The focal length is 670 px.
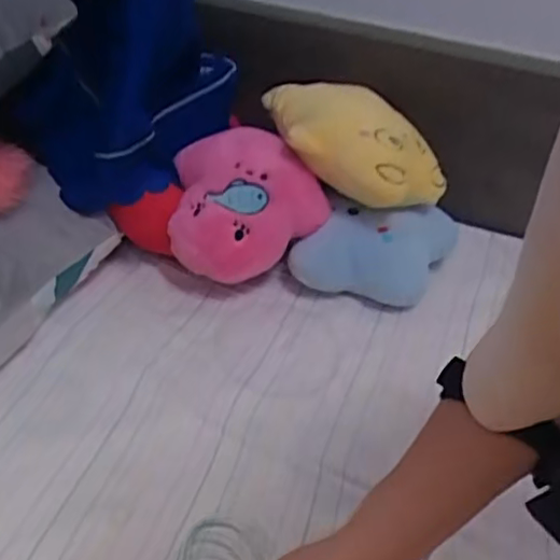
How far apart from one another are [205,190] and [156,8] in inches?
7.56

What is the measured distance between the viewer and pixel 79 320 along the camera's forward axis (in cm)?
70.9

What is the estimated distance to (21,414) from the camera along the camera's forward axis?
0.61 meters

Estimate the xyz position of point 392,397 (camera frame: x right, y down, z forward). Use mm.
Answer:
(114, 120, 680)

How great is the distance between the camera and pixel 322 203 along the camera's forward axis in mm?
779

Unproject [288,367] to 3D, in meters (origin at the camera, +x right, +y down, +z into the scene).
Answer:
(0.009, 0.093, 0.707)

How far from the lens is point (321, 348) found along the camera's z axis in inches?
29.05

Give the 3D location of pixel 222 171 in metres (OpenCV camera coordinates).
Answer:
(-0.064, -0.120, 0.746)

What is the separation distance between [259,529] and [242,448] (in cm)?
8.8

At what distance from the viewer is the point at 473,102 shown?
797mm

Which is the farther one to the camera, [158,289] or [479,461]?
[158,289]

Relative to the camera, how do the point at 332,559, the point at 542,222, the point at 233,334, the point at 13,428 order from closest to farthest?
the point at 542,222, the point at 332,559, the point at 13,428, the point at 233,334

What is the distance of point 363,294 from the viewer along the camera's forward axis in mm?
795

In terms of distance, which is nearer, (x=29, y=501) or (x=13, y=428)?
(x=29, y=501)

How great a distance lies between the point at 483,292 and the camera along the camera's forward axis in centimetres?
83.2

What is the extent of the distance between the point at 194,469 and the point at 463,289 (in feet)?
1.40

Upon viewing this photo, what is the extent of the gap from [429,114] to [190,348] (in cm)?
39.0

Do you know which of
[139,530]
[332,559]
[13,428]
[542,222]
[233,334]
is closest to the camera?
[542,222]

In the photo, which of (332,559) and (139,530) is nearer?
(332,559)

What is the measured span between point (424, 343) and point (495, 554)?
25.3 centimetres

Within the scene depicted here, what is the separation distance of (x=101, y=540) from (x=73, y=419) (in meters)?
0.13

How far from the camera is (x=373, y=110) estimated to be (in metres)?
0.77

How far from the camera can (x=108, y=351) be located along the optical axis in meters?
0.69
